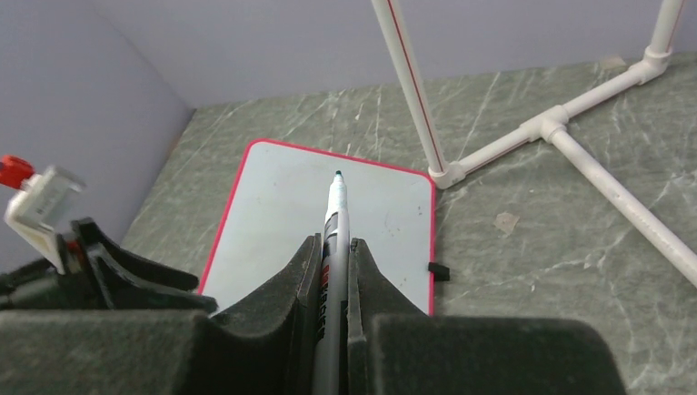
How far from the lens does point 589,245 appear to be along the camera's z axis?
1.717 ft

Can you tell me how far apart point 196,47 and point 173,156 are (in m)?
0.27

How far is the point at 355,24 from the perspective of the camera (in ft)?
2.45

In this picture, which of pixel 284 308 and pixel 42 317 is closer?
pixel 42 317

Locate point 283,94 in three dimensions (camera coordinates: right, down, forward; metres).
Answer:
(-0.157, -0.251, 0.961)

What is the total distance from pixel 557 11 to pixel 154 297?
698mm

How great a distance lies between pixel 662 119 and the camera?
0.58 m

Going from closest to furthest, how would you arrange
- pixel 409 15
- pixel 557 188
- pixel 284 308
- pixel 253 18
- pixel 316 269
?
1. pixel 284 308
2. pixel 316 269
3. pixel 557 188
4. pixel 409 15
5. pixel 253 18

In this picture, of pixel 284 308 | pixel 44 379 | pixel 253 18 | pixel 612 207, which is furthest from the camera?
pixel 253 18

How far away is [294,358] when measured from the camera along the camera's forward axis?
0.08 m

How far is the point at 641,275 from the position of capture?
481 millimetres

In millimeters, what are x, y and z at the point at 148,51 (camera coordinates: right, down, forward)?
(-485, -353, 953)

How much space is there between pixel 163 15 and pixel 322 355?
0.95 m

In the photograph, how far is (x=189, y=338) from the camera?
3.7 cm

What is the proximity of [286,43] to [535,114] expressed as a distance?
1.677 feet

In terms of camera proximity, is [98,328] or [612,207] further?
[612,207]

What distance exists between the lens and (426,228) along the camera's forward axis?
1.925 feet

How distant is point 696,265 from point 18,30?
113.1 centimetres

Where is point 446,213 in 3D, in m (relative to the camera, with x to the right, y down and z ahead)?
(0.157, 0.025, 0.628)

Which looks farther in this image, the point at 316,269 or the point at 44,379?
the point at 316,269

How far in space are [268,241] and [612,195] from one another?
46.9 centimetres

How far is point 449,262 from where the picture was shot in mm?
582

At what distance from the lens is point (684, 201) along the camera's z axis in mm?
509
